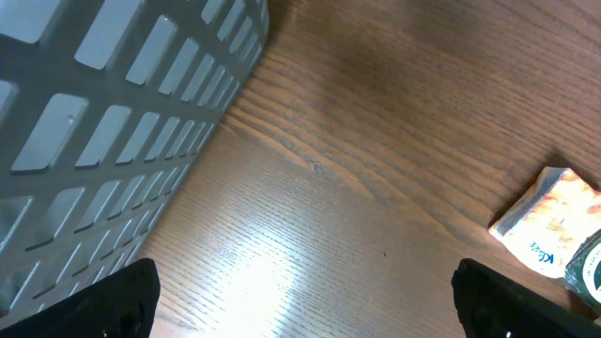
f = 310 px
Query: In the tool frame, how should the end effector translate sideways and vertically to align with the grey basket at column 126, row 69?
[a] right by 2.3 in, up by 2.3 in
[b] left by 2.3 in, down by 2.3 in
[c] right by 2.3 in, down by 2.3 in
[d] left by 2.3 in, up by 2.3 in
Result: [d] left by 2.3 in, up by 2.3 in
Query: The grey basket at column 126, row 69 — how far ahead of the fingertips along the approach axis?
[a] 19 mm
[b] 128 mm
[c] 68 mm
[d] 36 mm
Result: [d] 36 mm
